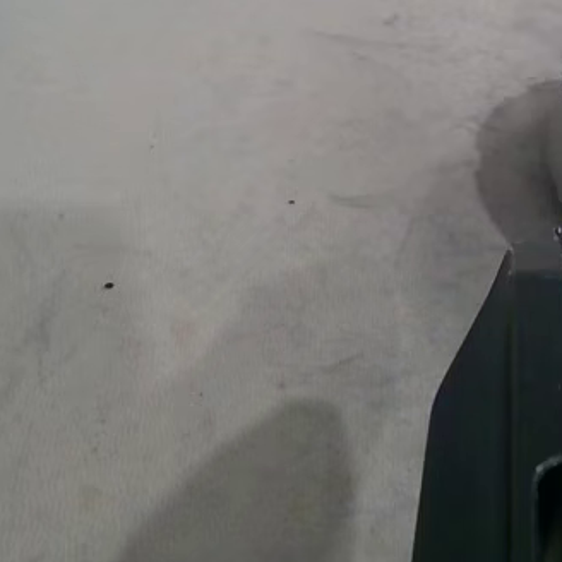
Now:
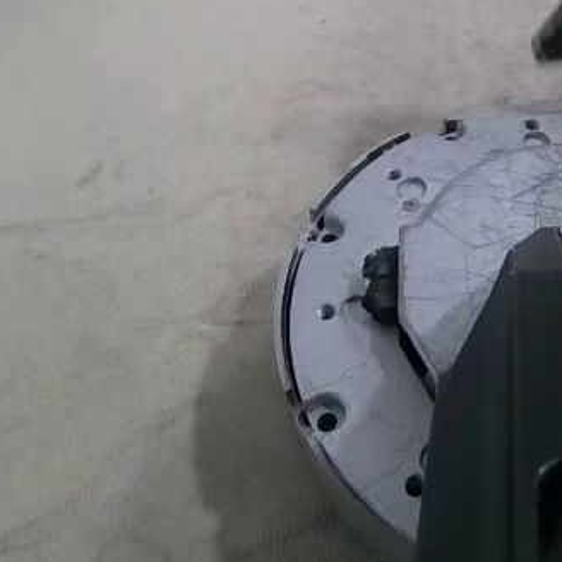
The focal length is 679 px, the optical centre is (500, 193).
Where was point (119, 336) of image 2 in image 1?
[415, 114]
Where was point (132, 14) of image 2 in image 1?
out of view
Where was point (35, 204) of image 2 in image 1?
[356, 28]
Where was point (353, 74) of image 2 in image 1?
out of view
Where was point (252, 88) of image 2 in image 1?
out of view
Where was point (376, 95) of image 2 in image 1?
out of view
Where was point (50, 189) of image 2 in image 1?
[366, 21]
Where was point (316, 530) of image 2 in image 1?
hidden
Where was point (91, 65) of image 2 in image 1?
out of view
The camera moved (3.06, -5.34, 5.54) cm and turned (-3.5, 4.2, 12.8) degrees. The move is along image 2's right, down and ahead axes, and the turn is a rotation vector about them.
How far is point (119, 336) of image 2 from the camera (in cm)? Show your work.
Same point in image 1: (415, 114)
Lens distortion: small
With the camera's turn undone = (415, 114) rotated by (3.5, -4.2, -12.8) degrees = (343, 98)
Shift in y = 98 - 336 = -238 px
Pixels from centre = 98 - 193 = -95 px
Depth = (focal length · move down - pixels from centre · move ahead) / shift = (679 · (-5.34) - (-95) · 5.54) / (-238) = (-3625.86 - (-526.3)) / (-238) = -3099.56 / (-238) = 13.0 cm
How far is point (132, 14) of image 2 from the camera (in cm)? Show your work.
Same point in image 1: out of view, so can't triangulate
Depth by eye ≈ 19.3 cm
